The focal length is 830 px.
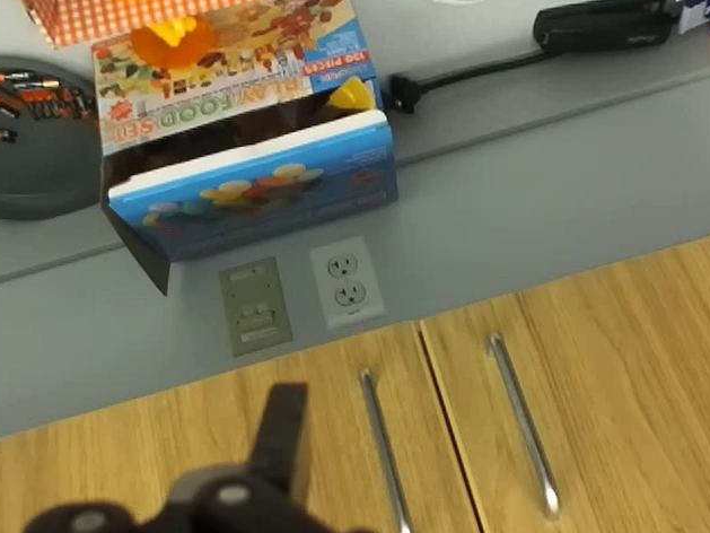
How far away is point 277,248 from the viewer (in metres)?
1.003

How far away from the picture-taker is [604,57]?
1059 mm

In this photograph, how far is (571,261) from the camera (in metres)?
0.924

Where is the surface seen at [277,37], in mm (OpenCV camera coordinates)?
(-81, -237, 875)

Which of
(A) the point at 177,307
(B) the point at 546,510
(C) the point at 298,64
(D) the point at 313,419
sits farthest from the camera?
(A) the point at 177,307

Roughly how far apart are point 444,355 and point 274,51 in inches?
18.66

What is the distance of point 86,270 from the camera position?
1.040m

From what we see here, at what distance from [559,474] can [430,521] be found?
7.6 centimetres

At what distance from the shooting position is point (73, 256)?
105.0 cm

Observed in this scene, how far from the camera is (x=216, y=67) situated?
86.9 centimetres

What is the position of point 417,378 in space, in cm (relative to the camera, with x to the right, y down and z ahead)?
(3.8, 6.9, 50.1)

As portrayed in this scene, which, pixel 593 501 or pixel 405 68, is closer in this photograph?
pixel 593 501

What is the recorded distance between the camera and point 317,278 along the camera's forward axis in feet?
3.188

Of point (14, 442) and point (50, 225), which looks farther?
point (50, 225)

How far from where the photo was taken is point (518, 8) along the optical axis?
3.261 ft

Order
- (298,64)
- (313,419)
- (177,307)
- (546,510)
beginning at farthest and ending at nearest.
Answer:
(177,307)
(298,64)
(313,419)
(546,510)

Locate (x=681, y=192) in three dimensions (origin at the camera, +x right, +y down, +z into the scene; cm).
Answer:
(37.2, -8.4, 94.5)

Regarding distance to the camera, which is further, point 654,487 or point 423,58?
point 423,58

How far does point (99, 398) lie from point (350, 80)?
0.453m

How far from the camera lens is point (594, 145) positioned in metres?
0.998

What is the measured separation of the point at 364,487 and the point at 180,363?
20.41 inches

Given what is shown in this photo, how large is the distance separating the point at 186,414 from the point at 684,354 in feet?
0.995

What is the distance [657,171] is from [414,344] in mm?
573
